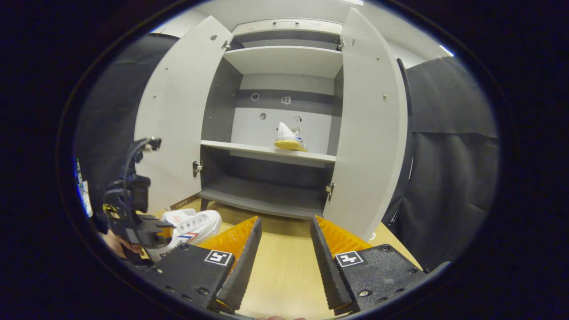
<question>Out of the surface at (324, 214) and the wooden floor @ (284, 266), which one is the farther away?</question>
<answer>The farther one is the surface at (324, 214).</answer>
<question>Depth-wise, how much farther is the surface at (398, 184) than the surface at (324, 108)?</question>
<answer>It's 226 mm deeper.</answer>
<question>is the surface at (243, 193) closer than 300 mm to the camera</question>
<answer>No</answer>
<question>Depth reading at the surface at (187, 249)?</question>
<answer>I'd say 61 mm.</answer>
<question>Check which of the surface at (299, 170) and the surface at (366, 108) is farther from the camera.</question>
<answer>The more distant is the surface at (299, 170).</answer>
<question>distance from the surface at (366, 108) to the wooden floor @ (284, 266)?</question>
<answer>That's roughly 473 mm.</answer>
